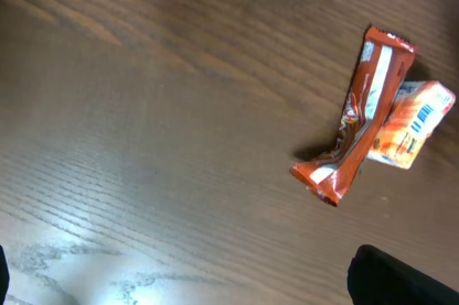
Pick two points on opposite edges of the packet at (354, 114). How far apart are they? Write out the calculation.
Actual size ~ 17.1 cm
Opposite edges: (312, 192), (397, 37)
Size in the image = sqrt((397 - 312)**2 + (192 - 37)**2) = 177 px
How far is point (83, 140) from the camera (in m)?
0.329
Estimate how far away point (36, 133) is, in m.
0.325
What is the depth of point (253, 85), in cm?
33.6
